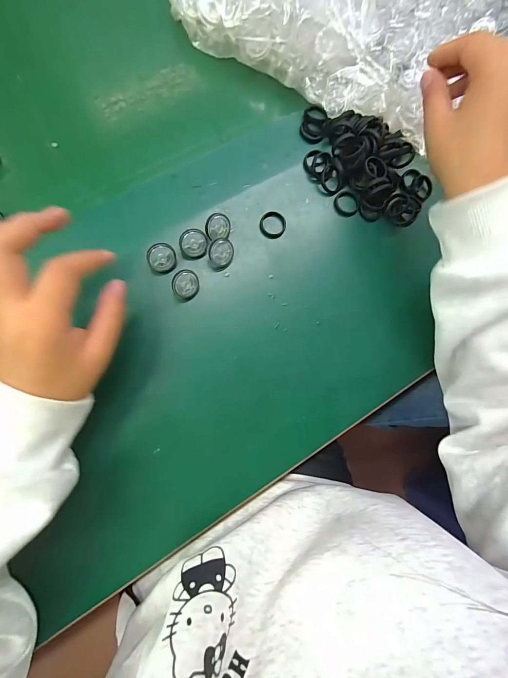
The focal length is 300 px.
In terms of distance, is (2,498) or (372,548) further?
(372,548)

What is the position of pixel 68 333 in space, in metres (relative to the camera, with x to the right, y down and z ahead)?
(-0.118, -0.003, 0.190)

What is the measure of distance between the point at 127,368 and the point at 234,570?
17.9 cm

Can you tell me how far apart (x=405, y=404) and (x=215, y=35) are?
592 mm

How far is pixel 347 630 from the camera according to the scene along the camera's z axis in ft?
0.64

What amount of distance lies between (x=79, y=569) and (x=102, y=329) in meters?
0.21

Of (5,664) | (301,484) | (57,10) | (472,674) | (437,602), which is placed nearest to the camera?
(472,674)

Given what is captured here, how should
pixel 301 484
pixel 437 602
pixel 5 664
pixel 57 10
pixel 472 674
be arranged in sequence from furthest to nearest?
1. pixel 57 10
2. pixel 301 484
3. pixel 5 664
4. pixel 437 602
5. pixel 472 674

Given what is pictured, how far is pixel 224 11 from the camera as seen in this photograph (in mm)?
270

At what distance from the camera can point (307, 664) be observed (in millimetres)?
190

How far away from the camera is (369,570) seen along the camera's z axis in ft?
0.69

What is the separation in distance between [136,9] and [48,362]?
66.9 centimetres

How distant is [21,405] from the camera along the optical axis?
0.19 meters

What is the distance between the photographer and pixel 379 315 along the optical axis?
0.30m

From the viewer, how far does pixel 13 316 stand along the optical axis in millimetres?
170

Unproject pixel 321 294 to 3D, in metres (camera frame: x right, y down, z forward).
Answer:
(0.068, -0.044, 0.300)

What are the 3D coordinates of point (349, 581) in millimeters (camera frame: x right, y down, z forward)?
(67, 170, 210)

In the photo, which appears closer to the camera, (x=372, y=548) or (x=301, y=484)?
(x=372, y=548)

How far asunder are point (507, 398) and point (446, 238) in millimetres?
141

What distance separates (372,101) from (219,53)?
16.0 cm

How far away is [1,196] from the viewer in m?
0.28

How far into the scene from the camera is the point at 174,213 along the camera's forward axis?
279 millimetres

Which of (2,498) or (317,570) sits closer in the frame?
(2,498)
